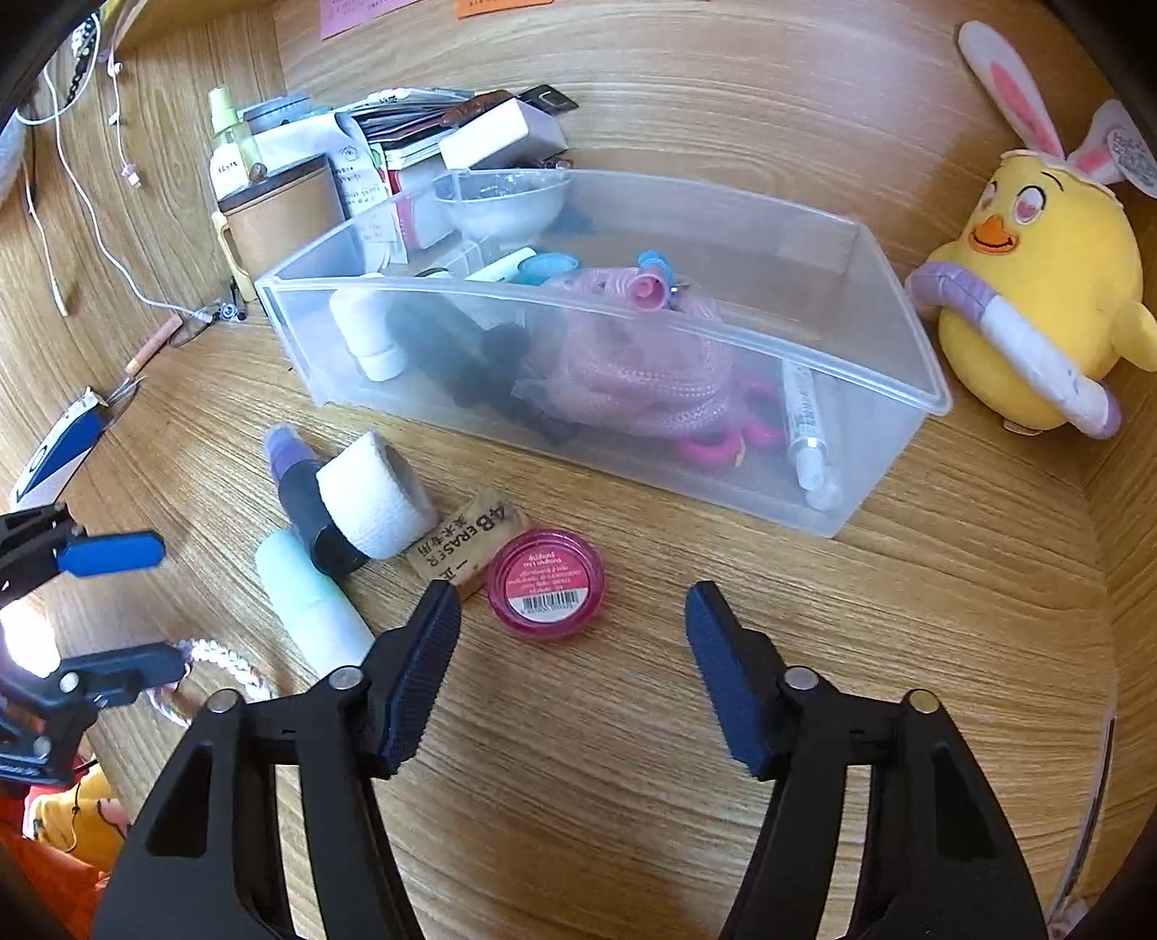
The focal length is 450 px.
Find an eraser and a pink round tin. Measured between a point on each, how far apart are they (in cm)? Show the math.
Eraser: at (466, 539), depth ≈ 14.2 cm
Pink round tin: at (543, 584), depth ≈ 13.1 cm
Gap across the image ≈ 2.8 cm
Depth gap = 14.2 - 13.1 = 1.1 cm
Total distance = √(gap across the image² + depth gap²) = √(2.8² + 1.1²) = 3.0 cm
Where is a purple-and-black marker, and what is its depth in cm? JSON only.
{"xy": [304, 498], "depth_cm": 13.6}
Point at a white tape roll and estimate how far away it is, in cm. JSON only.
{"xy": [372, 498], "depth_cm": 12.4}
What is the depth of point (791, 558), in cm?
14.1
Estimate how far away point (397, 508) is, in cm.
12.7
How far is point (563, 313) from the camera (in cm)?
11.6
